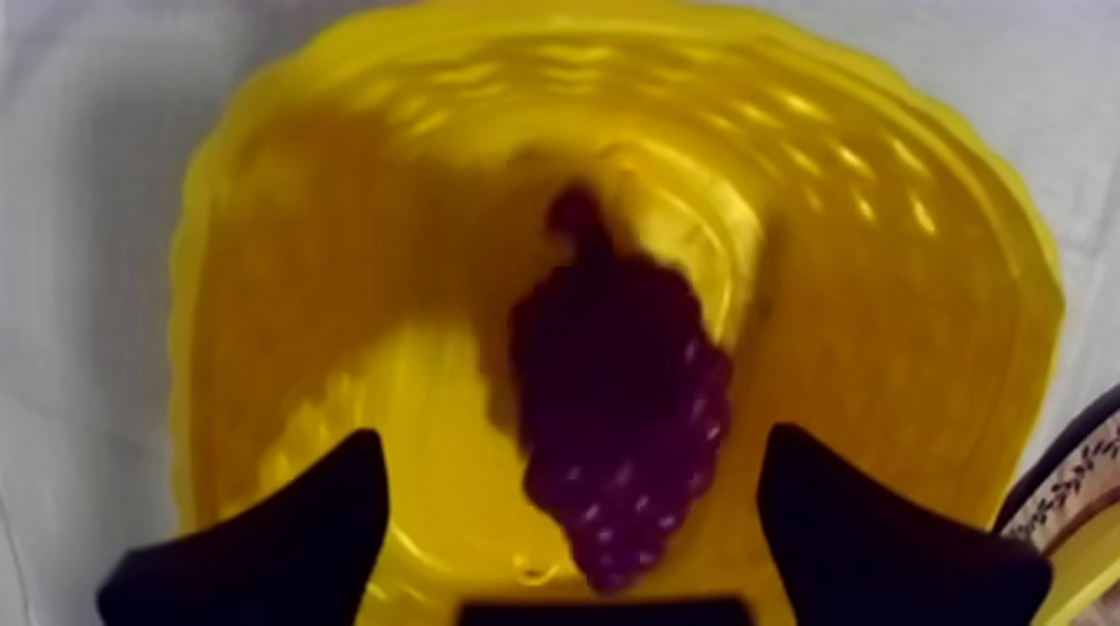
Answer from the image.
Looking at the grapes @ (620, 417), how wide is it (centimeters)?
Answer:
Approx. 6.4 centimeters.
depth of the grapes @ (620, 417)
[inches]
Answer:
Approx. 7.2 inches.
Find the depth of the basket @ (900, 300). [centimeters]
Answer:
Approx. 16.5 centimeters.
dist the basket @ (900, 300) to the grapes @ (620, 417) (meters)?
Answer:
Approx. 0.088 meters.
